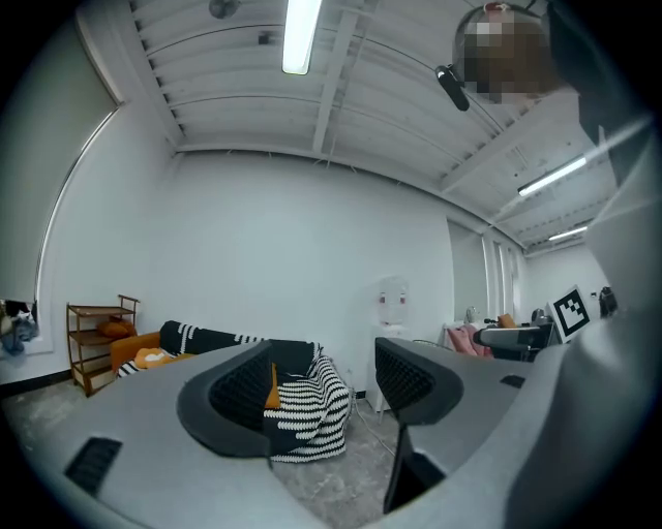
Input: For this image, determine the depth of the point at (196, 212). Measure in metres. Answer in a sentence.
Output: Looking through the camera, the point at (196, 212) is about 1.34 m away.
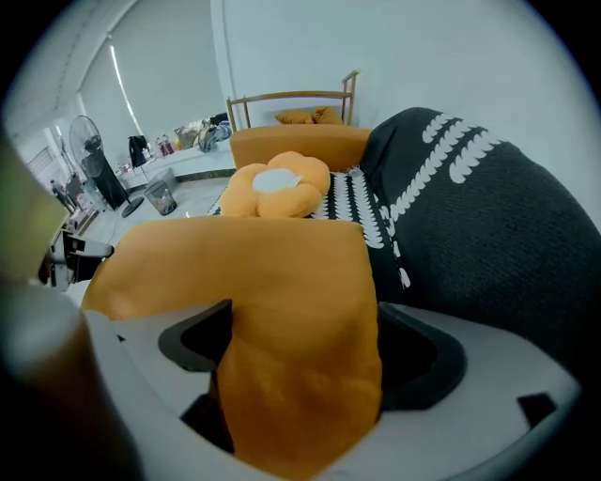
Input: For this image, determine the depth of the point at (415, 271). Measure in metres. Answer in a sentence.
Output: Looking through the camera, the point at (415, 271) is about 0.20 m away.
